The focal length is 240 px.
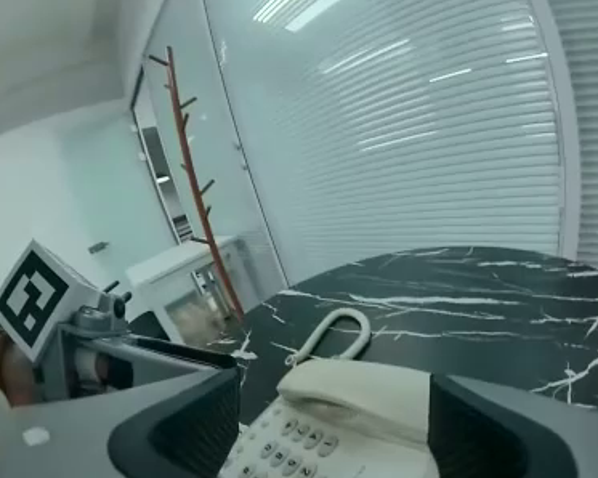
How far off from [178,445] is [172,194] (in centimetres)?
320.0

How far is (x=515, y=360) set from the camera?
200 millimetres

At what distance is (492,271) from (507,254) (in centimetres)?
8.0

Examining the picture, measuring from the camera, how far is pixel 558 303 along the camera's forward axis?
9.00 inches

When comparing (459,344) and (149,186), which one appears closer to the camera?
(459,344)

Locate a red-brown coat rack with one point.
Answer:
(188,162)

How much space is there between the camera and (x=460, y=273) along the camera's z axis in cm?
41.3

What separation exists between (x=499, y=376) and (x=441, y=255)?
35.2cm

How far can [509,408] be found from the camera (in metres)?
0.038

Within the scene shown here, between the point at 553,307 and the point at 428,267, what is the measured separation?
27.2cm

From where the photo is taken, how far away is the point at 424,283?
439 millimetres

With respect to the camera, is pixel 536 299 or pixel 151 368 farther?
pixel 536 299

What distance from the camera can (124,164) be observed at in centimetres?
257.5

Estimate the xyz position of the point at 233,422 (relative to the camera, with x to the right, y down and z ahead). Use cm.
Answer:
(-2.7, 6.7, 7.6)

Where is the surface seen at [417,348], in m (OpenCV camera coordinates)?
(0.166, 0.156, 0.295)

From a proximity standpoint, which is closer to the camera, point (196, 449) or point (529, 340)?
point (196, 449)

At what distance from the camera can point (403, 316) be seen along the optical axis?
1.223 feet

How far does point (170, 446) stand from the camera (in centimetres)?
4.7
